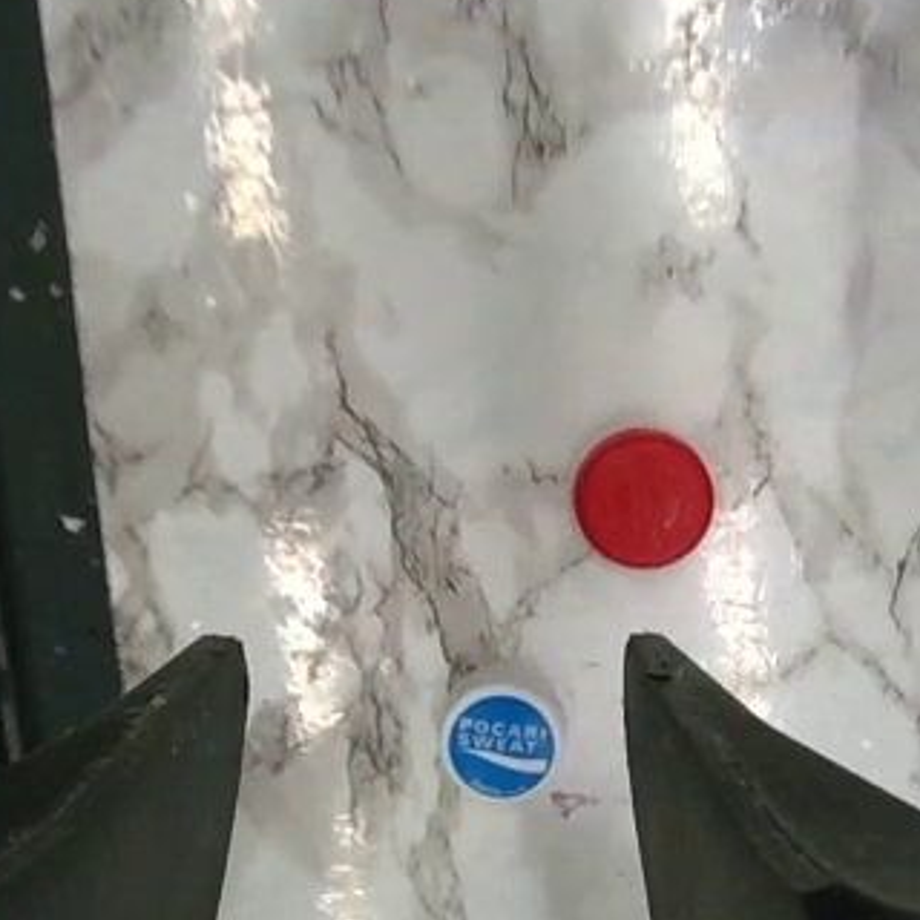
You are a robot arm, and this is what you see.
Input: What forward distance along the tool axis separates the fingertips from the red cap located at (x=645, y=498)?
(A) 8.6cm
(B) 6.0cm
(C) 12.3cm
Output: A
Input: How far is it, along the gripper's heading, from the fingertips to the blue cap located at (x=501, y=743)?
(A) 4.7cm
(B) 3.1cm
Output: A
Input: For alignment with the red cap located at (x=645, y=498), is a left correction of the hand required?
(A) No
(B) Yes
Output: A
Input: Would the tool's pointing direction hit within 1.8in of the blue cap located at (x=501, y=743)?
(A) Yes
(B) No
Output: B
